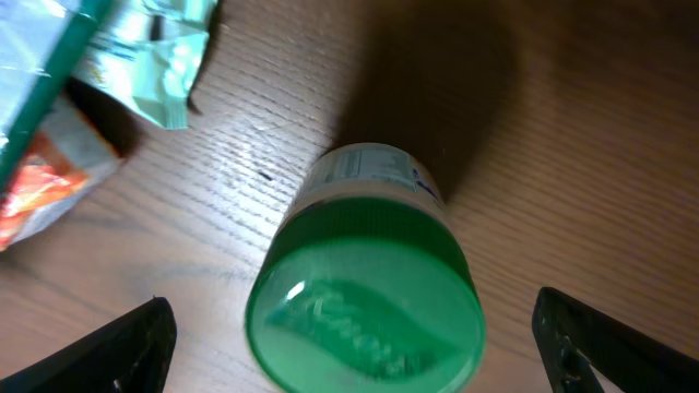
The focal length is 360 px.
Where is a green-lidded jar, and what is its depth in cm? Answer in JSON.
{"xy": [365, 322], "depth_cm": 9.2}
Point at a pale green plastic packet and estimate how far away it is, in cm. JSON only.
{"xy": [142, 67], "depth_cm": 13.4}
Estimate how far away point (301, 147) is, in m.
0.163
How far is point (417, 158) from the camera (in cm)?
16.1
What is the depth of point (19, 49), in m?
0.111
